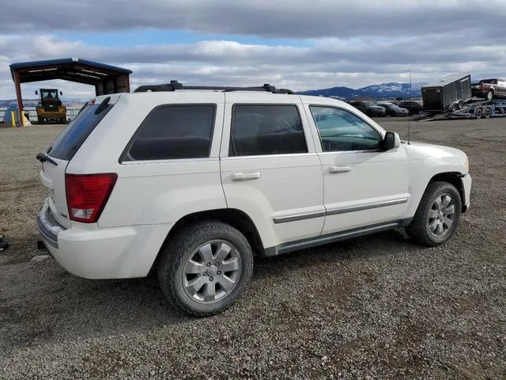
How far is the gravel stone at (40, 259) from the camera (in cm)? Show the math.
Endpoints: (31, 259), (51, 257)
Actual size ~ 22.2 cm
Apparent size = sqrt((51 - 31)**2 + (259 - 257)**2) = 20 px
Focal length ~ 440 px
Depth = focal length * actual size / apparent size = 440 * 22.2 / 20 = 488.4 cm
